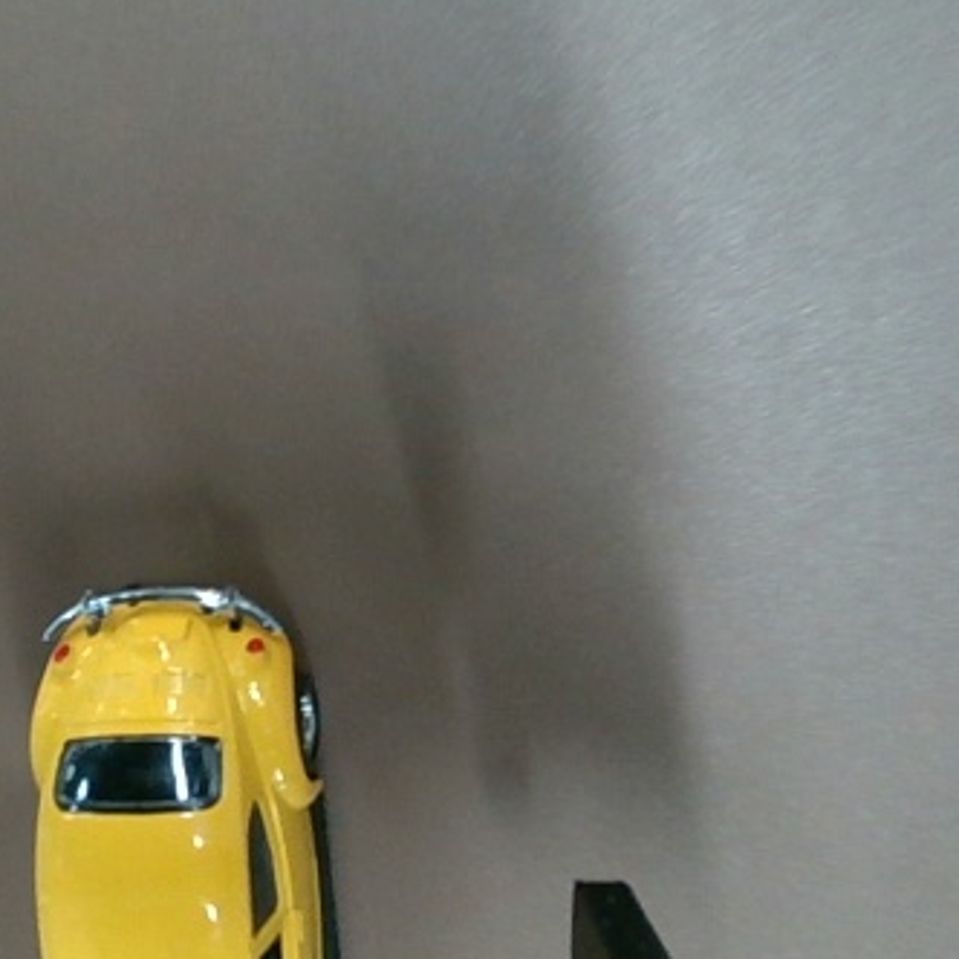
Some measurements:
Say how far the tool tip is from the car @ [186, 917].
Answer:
~11 millimetres.
